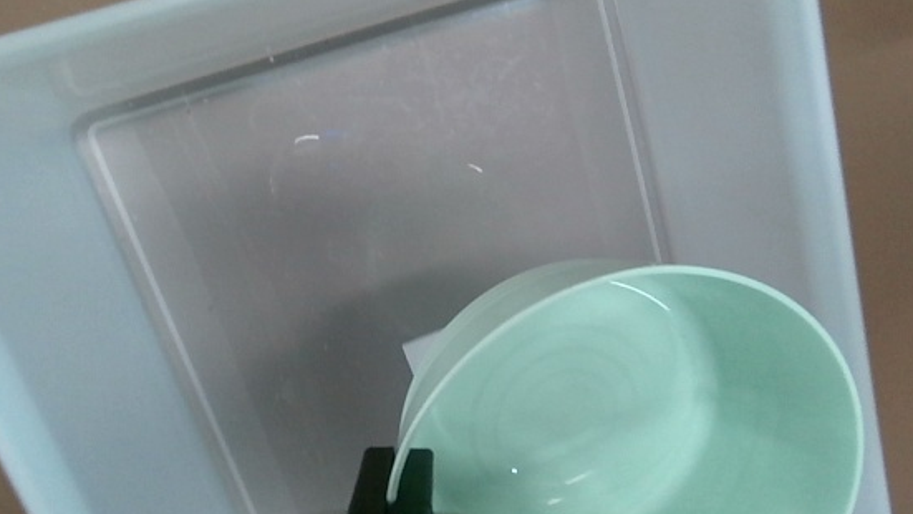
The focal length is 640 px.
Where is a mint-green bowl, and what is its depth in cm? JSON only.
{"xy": [655, 418], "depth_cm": 19.6}
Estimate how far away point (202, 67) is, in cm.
23.6
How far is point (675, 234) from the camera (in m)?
0.28
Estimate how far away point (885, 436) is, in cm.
32.7
